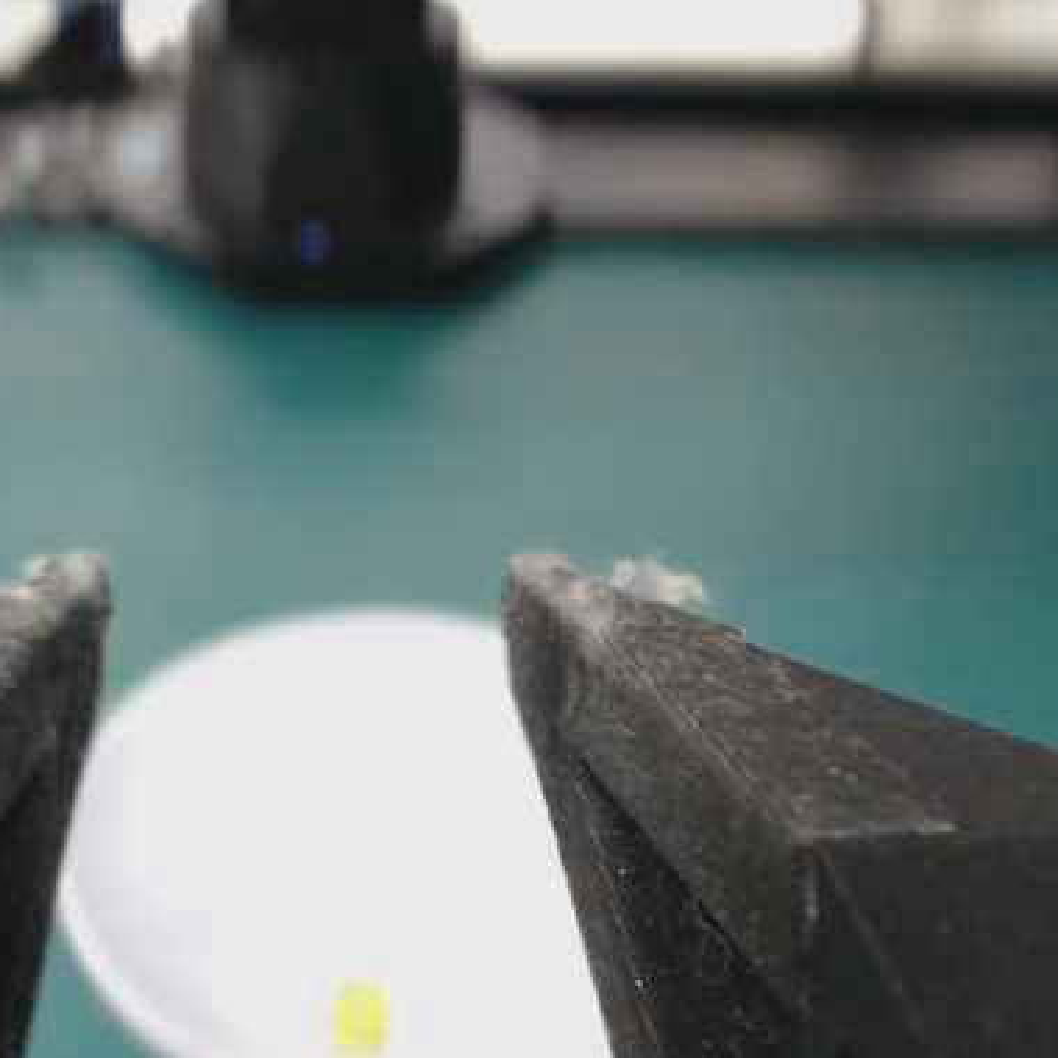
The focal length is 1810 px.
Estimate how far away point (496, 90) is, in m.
0.911
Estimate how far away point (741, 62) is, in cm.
93.4
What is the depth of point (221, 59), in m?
0.710
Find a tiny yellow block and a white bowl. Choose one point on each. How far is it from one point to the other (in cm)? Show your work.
Tiny yellow block: at (360, 1017), depth ~ 41.3 cm
White bowl: at (310, 828), depth ~ 47.2 cm
Offset in the image plane ~ 3.5 cm
Depth offset = 47.2 - 41.3 = 5.9 cm
Total distance = sqrt(offset in the image plane**2 + depth offset**2) = sqrt(3.5**2 + 5.9**2) = 6.9 cm
